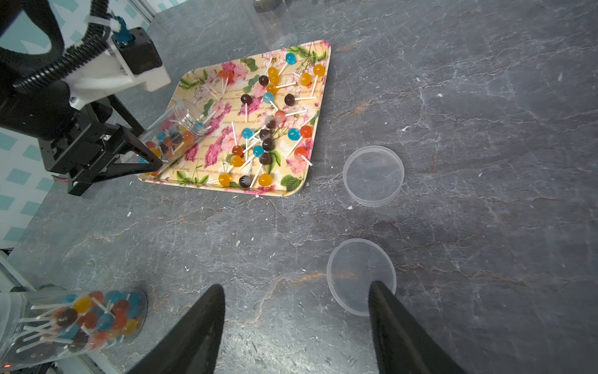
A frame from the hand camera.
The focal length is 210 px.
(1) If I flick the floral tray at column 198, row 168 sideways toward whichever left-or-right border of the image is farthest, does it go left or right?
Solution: Right.
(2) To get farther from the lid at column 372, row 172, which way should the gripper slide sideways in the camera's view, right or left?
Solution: Left.
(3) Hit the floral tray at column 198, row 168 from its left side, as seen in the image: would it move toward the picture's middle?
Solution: Yes.
